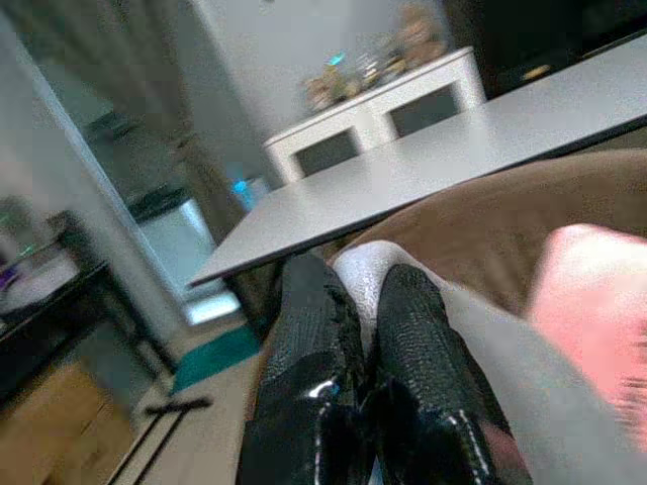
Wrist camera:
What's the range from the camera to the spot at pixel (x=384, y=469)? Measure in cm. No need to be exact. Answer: 7 centimetres
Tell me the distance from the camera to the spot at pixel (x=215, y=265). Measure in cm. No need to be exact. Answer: 96 centimetres
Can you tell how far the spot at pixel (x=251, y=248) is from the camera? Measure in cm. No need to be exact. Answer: 94 centimetres
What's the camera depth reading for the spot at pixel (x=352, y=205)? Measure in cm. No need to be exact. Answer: 90 centimetres
